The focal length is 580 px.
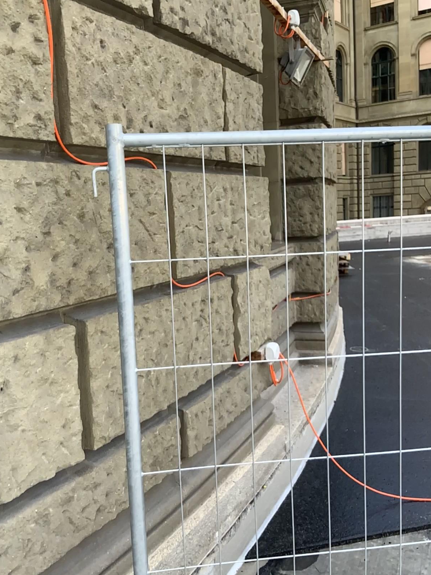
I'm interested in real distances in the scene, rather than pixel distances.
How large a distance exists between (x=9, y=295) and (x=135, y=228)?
0.74 meters

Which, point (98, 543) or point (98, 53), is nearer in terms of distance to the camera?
point (98, 53)

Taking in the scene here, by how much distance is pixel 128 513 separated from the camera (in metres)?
2.19

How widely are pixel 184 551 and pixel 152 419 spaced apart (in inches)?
22.2

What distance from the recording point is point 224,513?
2758 mm

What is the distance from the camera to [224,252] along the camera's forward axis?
283cm

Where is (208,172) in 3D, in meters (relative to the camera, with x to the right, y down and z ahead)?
(-0.03, -0.56, 2.80)

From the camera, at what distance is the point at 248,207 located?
3073mm

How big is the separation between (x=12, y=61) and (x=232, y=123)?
149cm

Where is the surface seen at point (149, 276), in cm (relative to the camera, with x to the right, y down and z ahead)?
(-26, -4, 225)

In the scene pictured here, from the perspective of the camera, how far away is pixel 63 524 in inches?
72.2

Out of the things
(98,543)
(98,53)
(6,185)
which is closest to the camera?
(6,185)

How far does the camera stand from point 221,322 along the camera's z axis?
2.81m

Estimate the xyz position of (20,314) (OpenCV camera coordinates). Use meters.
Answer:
(-0.56, 0.08, 1.67)

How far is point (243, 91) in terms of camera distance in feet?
9.99

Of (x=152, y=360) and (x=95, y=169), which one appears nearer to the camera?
(x=95, y=169)

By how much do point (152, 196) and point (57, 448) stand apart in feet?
3.28

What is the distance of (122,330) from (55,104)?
0.77m

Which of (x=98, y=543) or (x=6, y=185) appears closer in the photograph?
(x=6, y=185)

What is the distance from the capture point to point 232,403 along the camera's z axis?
2.97 meters

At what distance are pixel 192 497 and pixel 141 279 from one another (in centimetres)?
104

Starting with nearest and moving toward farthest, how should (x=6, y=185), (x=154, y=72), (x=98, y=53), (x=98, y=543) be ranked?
(x=6, y=185) → (x=98, y=53) → (x=98, y=543) → (x=154, y=72)

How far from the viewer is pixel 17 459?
166 cm
